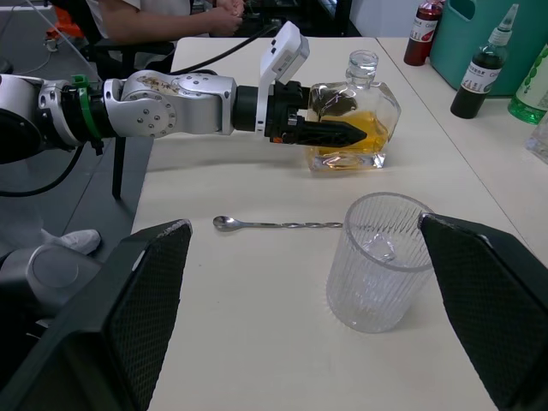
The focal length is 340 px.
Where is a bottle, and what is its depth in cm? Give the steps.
Location: (490, 57)
Endpoints: (475, 54), (502, 67)
Span in the image = √((502 - 475)² + (67 - 54)²) = 30 px
Actual span ≈ 3.8 cm
Distance from the camera = focal length · actual span / span in the image = 340 · 3.8 / 30 = 43.1 cm
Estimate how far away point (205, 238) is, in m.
0.325
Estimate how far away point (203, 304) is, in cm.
27.9
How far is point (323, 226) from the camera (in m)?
0.342
